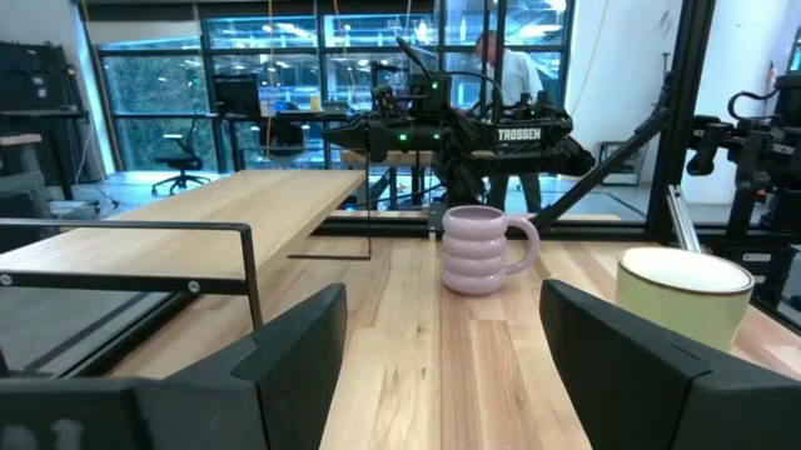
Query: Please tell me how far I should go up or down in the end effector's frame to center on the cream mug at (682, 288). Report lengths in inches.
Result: down: 3.5 in
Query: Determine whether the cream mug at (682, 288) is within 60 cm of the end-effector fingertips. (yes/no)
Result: yes
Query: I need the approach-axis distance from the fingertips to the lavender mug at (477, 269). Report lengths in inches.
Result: around 15.2 in
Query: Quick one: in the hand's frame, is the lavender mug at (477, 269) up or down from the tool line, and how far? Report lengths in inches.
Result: down: 6.9 in
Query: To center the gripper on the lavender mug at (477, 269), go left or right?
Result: right
